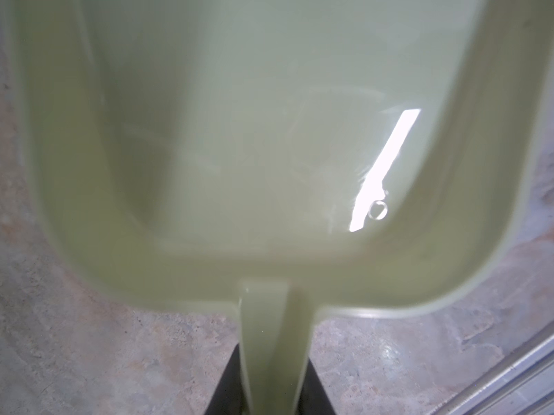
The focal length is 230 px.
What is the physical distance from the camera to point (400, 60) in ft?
0.271

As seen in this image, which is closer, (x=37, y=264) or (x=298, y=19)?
(x=298, y=19)

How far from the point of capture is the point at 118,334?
0.134m

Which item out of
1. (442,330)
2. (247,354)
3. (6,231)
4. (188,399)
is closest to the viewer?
(247,354)

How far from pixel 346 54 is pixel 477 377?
0.647ft

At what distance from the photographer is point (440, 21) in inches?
3.12

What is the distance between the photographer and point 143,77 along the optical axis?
0.285ft

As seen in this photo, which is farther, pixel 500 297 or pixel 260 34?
pixel 500 297

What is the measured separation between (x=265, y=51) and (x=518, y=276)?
15.8cm

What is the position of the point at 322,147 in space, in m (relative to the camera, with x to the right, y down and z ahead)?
(0.017, -0.021, 0.091)

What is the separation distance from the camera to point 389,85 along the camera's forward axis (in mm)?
85

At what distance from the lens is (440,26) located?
8.0 cm

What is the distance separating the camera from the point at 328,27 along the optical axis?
0.080 meters

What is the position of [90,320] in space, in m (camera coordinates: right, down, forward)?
(-0.113, 0.064, 0.130)

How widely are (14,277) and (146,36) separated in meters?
0.141

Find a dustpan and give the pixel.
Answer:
[267,144]

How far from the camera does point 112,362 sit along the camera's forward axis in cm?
14.3

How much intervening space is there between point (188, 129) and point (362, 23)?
0.069m
